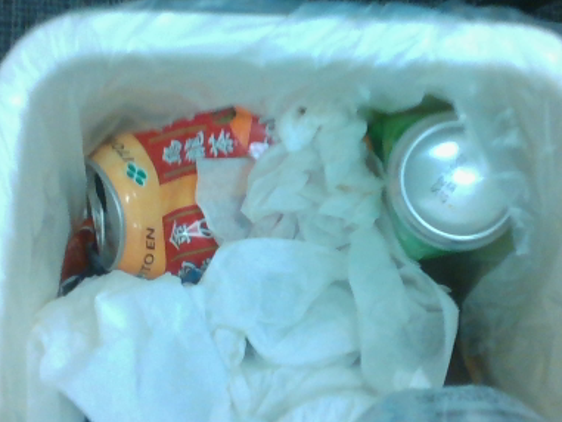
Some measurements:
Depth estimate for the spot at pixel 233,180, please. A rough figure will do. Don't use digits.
forty-two centimetres
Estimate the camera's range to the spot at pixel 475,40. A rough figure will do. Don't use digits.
thirty-two centimetres
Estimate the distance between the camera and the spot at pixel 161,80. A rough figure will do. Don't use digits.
thirty-five centimetres
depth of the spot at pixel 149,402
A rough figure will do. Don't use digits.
thirty-eight centimetres
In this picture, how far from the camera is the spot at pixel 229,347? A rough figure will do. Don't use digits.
thirty-nine centimetres
